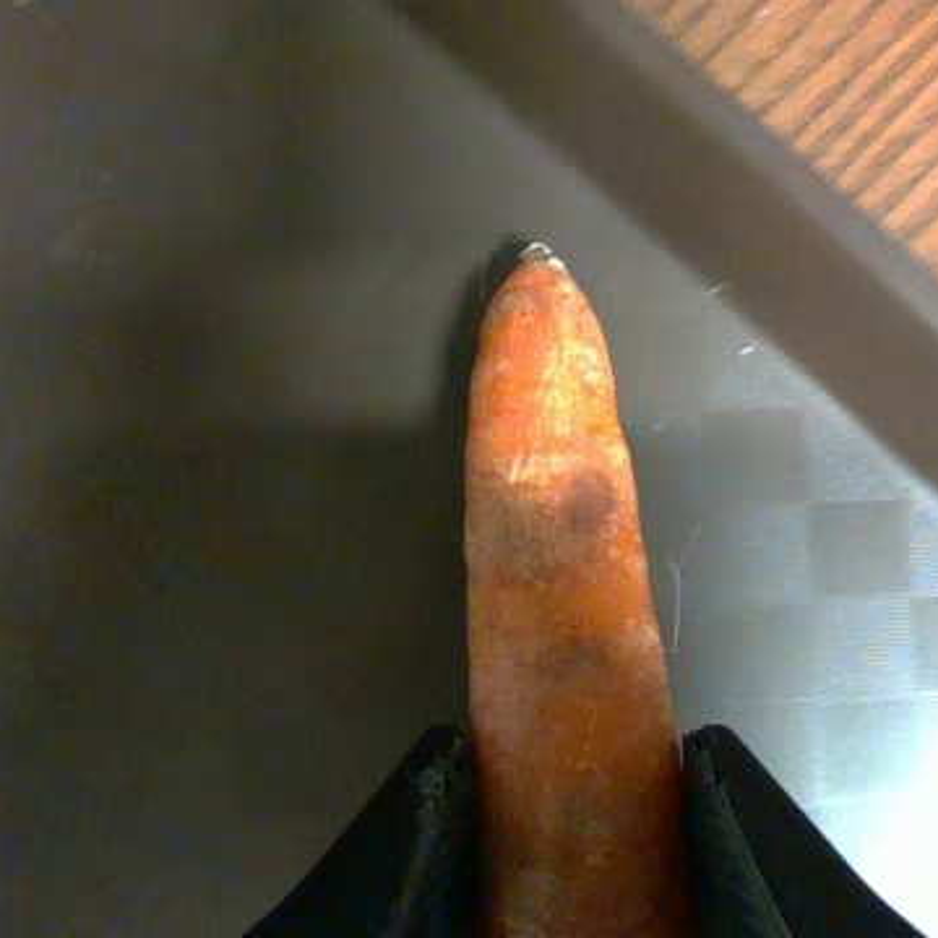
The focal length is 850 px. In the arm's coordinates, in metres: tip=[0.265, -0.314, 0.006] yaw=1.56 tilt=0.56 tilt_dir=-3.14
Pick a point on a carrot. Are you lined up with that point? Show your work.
Carrot: at (571, 725)
Where the gripper would land: (572, 769)
Gap right in the image ≈ 0.000 m
Gap up in the image ≈ 0.008 m
Image right, in the arm's axes = (cos(yaw), sin(yaw)) = (cos(1.56), sin(1.56)) = (0.011, 1.000)
Image up, in the arm's axes = (-sin(yaw), cos(yaw)) = (-1.000, 0.011)
Move = gap right * image right + gap up * image up = 0.000 * (0.011, 1.000) + 0.008 * (-1.000, 0.011) = (-0.008, 0.000) m
New position = tip + move = (0.265, -0.314) + (-0.008, 0.000) = (0.257, -0.314) m
Length of the move = sqrt((-0.008)^2 + 0.000^2) = 0.008 m
Lined up (within 0.02 m)? 0.008 < 0.02, so yes
